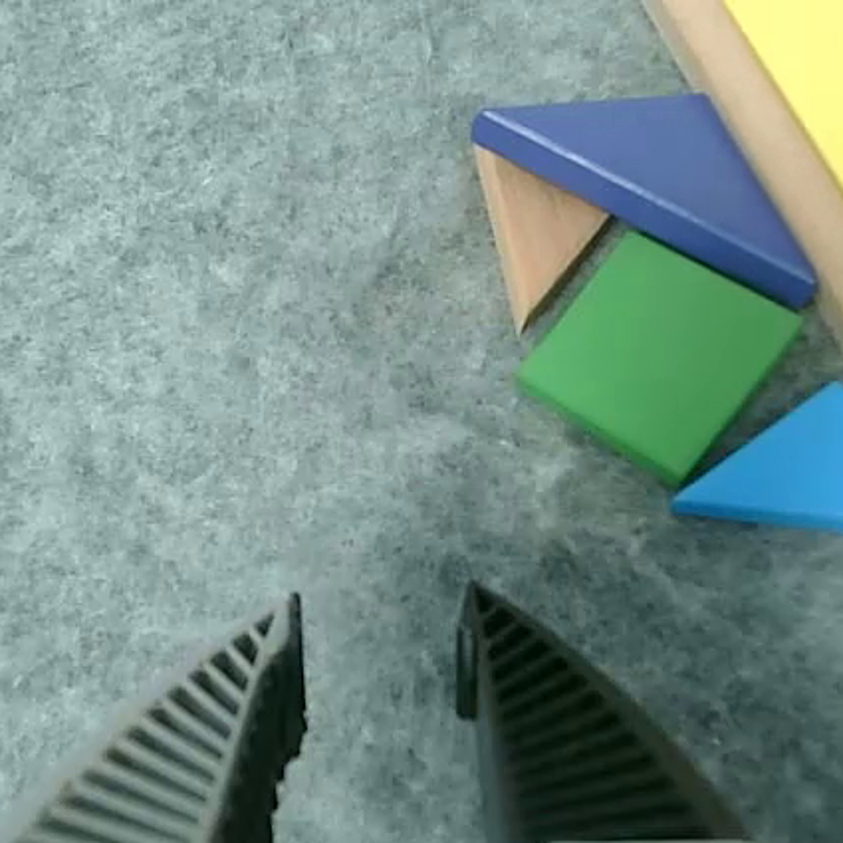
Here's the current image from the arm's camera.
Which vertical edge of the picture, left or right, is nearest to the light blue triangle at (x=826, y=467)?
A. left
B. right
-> B. right
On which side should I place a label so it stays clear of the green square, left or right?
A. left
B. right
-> A. left
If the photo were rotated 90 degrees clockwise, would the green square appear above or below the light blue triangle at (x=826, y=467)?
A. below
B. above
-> B. above
